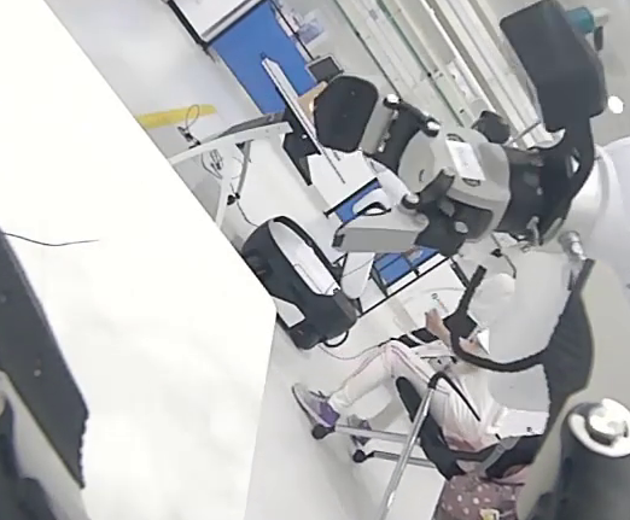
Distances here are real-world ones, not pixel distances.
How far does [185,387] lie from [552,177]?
0.314 meters

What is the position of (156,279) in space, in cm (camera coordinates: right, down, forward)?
(-14.9, 1.8, 54.2)

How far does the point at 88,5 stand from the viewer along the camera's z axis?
11.374ft

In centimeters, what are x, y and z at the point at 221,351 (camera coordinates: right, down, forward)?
(-9.1, 9.0, 57.1)

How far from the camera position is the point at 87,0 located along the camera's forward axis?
137.26 inches

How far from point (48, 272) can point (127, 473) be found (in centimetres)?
15.1

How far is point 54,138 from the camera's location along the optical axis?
0.527 meters

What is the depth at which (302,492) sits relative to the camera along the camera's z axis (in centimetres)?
206.7

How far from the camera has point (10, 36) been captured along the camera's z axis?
57.4 centimetres

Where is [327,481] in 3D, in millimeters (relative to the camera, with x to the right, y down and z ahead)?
(51, 869, 2285)

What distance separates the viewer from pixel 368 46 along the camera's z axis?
5.226m

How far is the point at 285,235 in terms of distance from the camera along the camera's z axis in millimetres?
2714

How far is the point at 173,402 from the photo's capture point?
0.439m

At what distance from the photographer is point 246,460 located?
0.478 meters

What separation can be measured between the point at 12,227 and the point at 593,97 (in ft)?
1.201

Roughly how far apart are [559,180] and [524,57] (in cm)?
8.9
